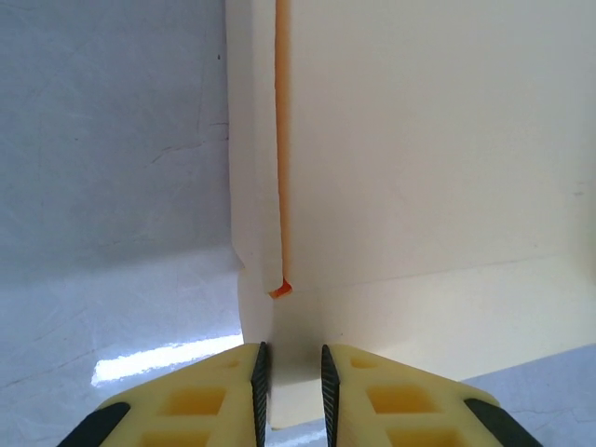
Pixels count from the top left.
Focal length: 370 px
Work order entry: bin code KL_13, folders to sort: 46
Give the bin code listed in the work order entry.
KL_13
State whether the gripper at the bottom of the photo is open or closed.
The gripper is partly open, with a gap between its two fingers.
Of the two, the point at (99, 346) and the point at (267, 147), which one is farther back? Answer in a sentence.
Of the point at (99, 346) and the point at (267, 147), the more remote from the camera is the point at (99, 346).
What distance is the spot near (419, 140) from the camera at? I need it in inches. Answer in a sentence.
Looking through the camera, the spot near (419, 140) is about 3.6 inches away.
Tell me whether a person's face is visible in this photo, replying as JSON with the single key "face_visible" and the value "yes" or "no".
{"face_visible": "no"}
Looking at this photo, is the point at (386, 74) or the point at (192, 181) farther from where the picture was taken? Answer in a sentence.
Ranking the point at (386, 74) and the point at (192, 181) by depth, the farther comes out as the point at (192, 181).
Is the point at (385, 167) further back in the scene than the point at (175, 193)?
nope
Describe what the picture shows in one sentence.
A yellow gripper with dark fingertips is close to pale cream, flat-sided material with a thin orange strip along a fold or edge, above a scuffed grey surface.
